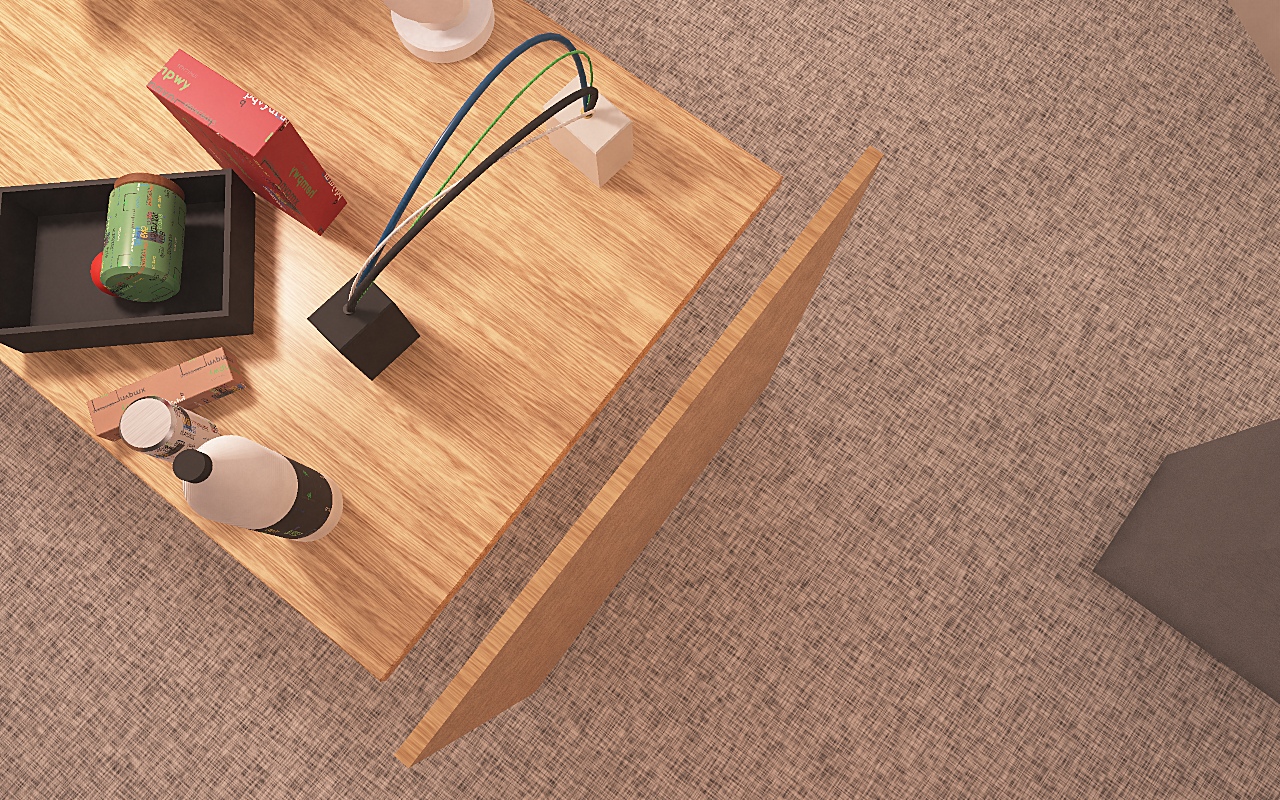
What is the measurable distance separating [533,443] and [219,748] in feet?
4.20

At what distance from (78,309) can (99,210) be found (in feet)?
0.46

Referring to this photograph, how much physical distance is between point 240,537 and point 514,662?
1.231 feet

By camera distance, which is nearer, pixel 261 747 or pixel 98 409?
pixel 98 409

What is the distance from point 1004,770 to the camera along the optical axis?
1934 mm

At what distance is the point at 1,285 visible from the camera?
116.6 cm

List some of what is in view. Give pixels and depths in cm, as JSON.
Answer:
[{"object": "bottle", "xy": [258, 489], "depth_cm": 92.2}, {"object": "jar", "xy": [144, 238], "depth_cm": 111.2}]

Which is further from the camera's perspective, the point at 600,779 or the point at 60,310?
the point at 600,779

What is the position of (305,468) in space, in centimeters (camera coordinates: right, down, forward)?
(-38.6, 7.9, 106.7)

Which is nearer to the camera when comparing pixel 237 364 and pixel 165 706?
pixel 237 364

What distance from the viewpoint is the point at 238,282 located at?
46.44 inches

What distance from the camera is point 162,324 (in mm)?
1150

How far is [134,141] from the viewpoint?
4.204ft

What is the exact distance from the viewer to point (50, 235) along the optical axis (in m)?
1.25

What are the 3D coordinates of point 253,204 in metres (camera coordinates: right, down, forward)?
(-0.522, -0.264, 1.251)

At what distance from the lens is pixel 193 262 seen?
123.5cm

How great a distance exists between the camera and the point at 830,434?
210.5 cm

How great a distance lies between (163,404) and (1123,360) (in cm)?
198.7
